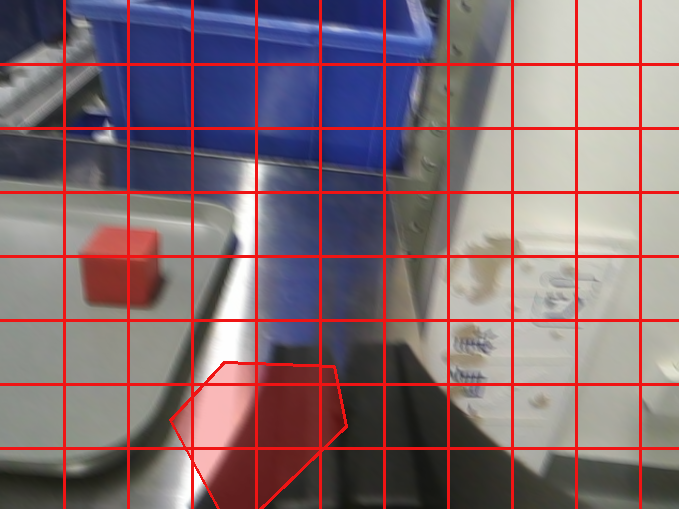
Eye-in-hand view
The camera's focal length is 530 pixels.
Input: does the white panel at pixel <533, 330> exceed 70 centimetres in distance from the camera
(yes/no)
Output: Yes
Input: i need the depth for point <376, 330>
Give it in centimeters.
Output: Approx. 33.2 centimetres
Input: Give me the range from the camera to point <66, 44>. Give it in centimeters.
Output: Approx. 91.5 centimetres
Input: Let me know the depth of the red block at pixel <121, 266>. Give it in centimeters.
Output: Approx. 30.1 centimetres
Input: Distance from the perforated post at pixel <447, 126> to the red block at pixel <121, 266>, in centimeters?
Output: Approx. 50.3 centimetres
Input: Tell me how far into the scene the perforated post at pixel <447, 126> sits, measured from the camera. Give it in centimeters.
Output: Approx. 69.1 centimetres
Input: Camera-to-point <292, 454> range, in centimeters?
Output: Approx. 8.0 centimetres
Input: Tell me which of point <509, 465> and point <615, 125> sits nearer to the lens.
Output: Point <509, 465>
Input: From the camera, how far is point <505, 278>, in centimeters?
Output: Approx. 88.2 centimetres
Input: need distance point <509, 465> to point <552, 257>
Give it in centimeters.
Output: Approx. 86.3 centimetres
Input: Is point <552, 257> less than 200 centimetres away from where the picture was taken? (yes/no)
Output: Yes
